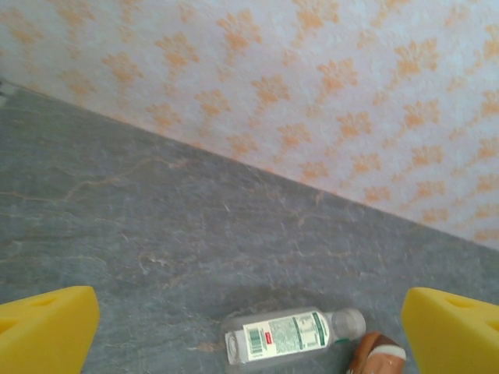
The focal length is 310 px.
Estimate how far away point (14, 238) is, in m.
0.38
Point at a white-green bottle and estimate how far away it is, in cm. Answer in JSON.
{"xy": [266, 340], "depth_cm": 35.1}
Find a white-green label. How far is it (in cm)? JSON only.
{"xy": [299, 333], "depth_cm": 37.1}
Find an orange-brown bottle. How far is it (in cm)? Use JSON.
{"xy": [378, 354], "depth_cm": 40.1}
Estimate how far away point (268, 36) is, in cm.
38.5
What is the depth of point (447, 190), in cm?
56.6
